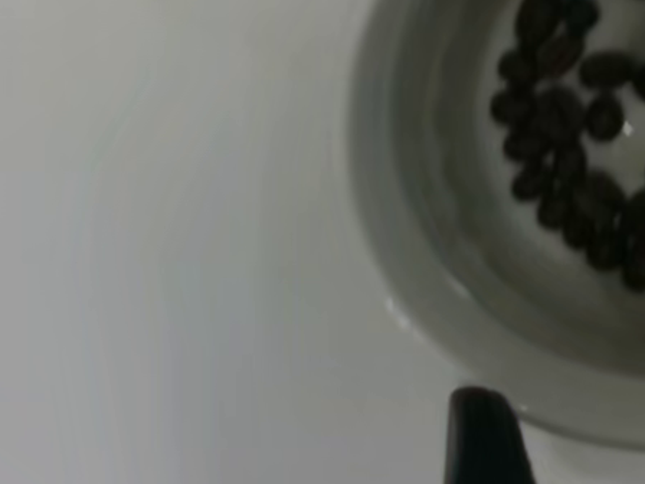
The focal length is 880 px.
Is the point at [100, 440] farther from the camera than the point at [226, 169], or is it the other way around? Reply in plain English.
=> the point at [100, 440]
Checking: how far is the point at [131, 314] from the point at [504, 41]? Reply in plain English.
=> The distance is about 147 millimeters.
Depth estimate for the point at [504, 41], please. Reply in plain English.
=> 206 millimeters from the camera.
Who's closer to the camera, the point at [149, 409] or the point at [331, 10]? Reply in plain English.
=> It's the point at [331, 10].
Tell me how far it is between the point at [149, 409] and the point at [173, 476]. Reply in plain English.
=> I get 23 millimeters.
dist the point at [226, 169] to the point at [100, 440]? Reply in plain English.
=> About 110 millimeters, straight-line.
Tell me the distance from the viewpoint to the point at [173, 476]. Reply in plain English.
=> 289 millimeters.
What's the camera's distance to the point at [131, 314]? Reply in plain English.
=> Roughly 283 millimeters.
